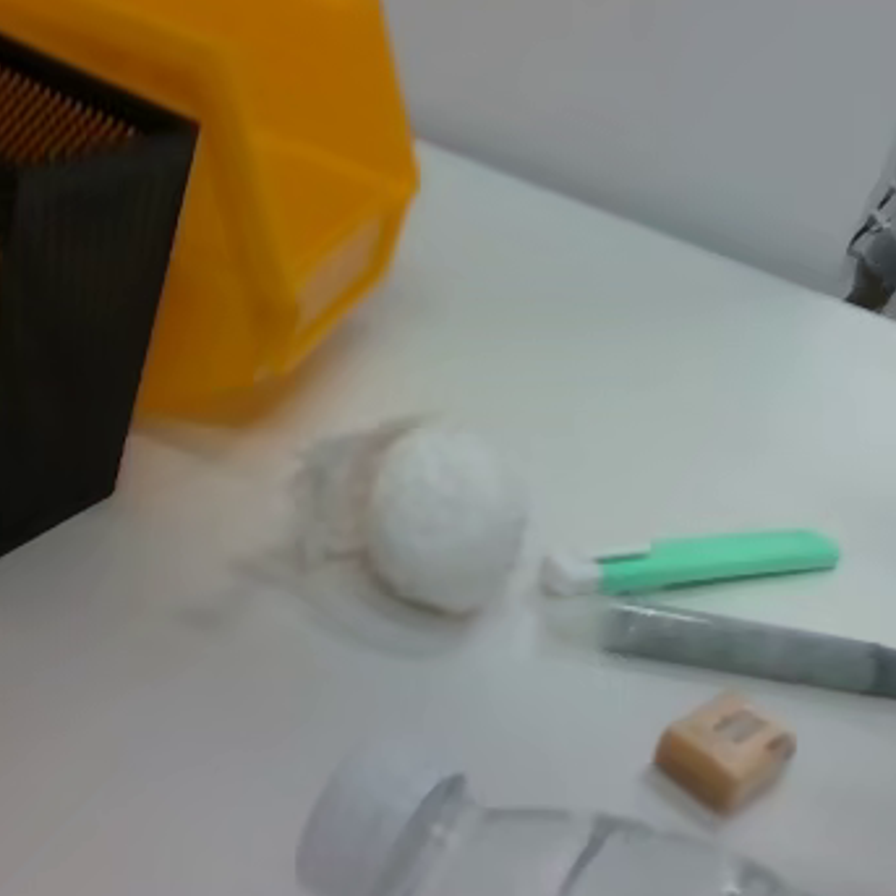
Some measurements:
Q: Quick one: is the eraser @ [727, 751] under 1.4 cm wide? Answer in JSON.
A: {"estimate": false}
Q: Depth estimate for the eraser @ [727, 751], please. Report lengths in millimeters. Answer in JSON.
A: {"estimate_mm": 393}
